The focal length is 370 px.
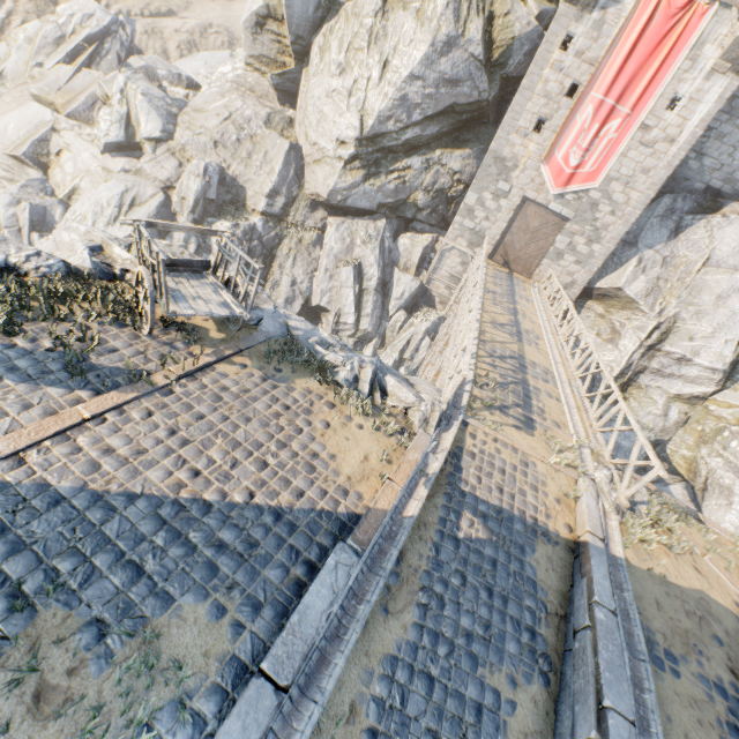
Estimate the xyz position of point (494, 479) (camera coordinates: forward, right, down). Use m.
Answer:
(7.54, 2.56, 2.25)

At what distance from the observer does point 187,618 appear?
379 cm

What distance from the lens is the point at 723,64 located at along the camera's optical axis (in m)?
16.8

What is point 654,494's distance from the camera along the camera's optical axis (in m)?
8.65

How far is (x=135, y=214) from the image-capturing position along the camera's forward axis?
73.5 ft

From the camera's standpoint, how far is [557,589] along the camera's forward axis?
6.33 m

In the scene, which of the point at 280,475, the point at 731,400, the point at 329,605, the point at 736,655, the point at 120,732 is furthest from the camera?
the point at 731,400

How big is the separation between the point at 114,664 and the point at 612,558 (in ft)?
25.0

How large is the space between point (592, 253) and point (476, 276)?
11288 mm

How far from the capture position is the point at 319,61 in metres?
23.2

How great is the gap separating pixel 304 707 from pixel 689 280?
26701 millimetres

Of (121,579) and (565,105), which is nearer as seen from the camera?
(121,579)

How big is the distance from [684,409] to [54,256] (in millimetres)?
27269

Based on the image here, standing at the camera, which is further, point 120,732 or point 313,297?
point 313,297

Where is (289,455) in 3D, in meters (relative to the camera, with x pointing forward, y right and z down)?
(5.87, -1.27, 1.37)

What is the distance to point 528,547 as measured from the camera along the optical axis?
670 cm

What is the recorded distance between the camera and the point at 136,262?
25.1ft

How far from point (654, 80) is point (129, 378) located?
25371mm

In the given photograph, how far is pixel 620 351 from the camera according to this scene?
21844mm

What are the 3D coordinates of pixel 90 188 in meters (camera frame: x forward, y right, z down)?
(23.67, -17.86, -11.58)

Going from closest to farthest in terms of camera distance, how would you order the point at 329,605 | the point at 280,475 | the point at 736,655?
the point at 329,605 → the point at 280,475 → the point at 736,655

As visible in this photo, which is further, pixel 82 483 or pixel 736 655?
pixel 736 655

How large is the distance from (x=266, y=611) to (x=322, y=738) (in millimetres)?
1634
